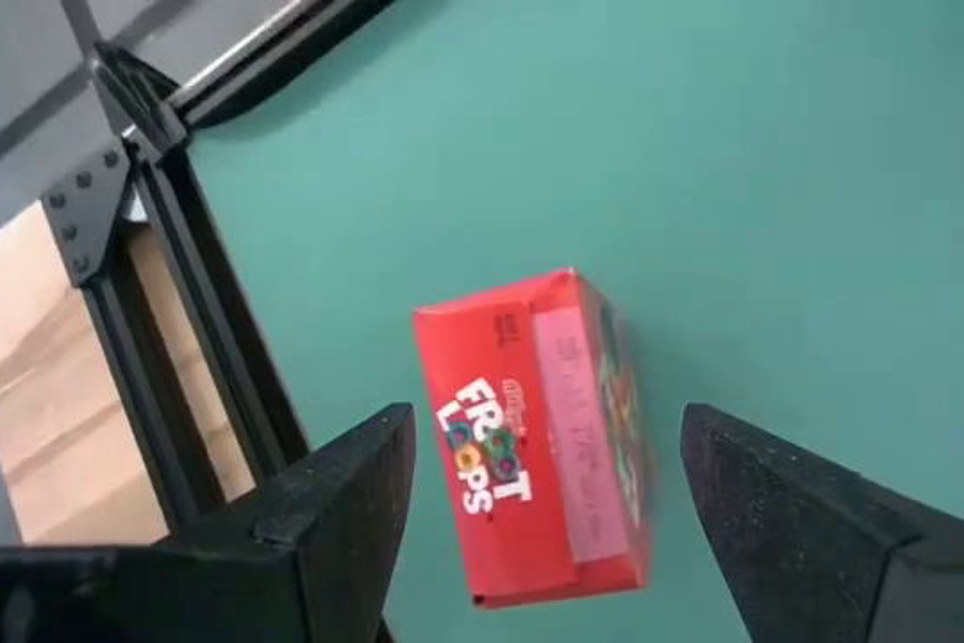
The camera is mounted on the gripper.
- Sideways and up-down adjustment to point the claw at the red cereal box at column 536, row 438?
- Left 0.001 meters, down 0.015 meters.
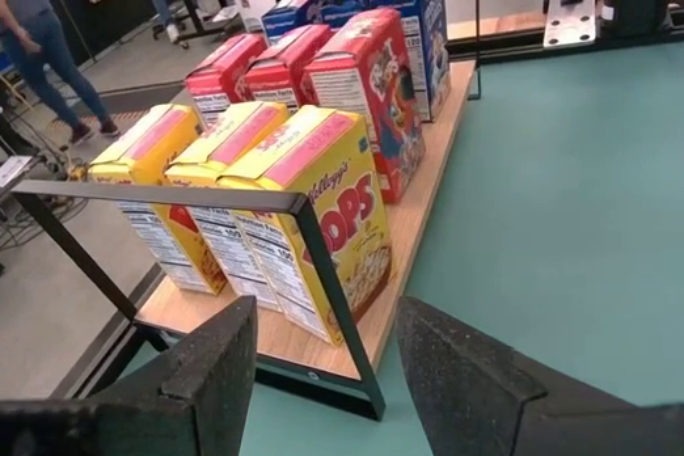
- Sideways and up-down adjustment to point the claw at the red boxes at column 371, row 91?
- Right 0.043 meters, up 0.052 meters.
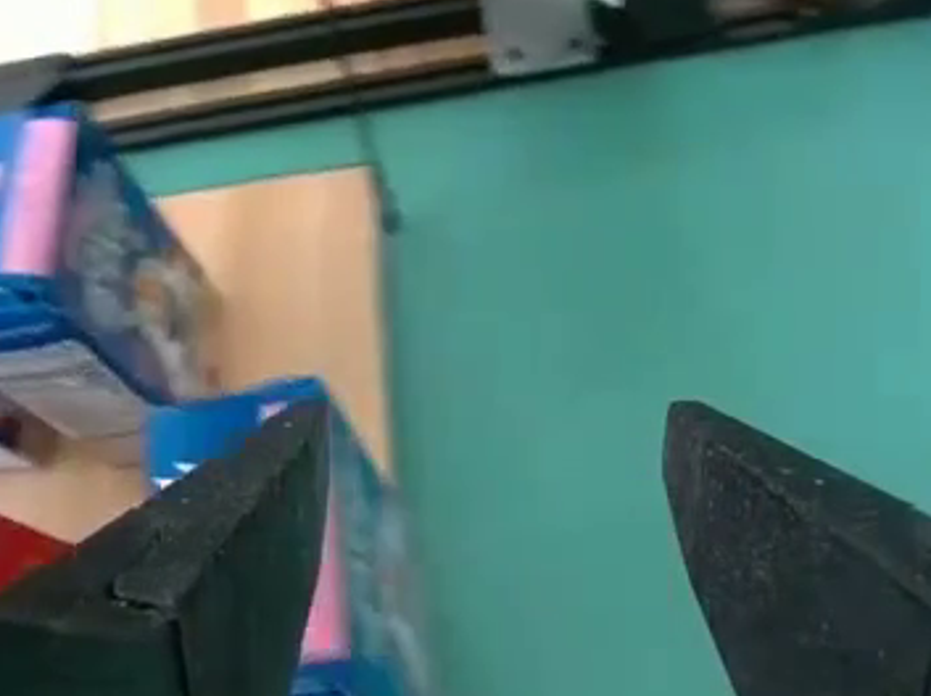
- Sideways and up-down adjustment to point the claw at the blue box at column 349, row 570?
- Left 0.026 meters, down 0.065 meters.
